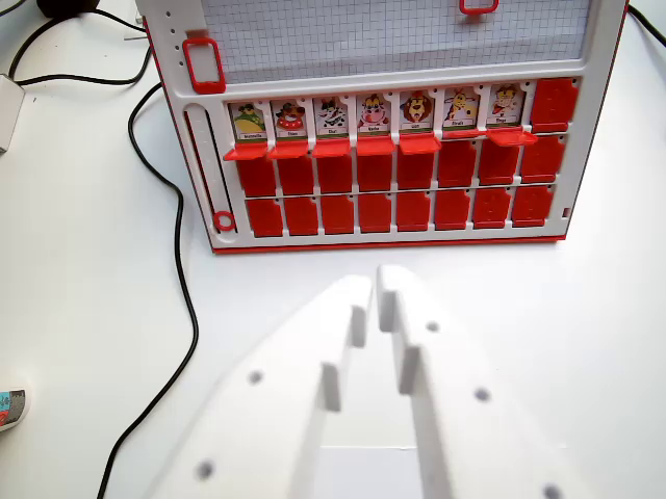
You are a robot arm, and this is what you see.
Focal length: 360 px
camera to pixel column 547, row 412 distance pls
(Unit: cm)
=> About 26.0 cm from the camera.
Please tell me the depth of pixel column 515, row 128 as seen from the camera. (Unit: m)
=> Maybe 0.258 m.
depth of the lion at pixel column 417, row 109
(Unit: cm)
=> 26.1 cm, roughly.
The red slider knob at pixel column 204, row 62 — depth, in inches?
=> Close to 9.5 in.
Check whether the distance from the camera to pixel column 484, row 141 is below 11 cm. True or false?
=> False
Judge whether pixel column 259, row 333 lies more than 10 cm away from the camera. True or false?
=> True
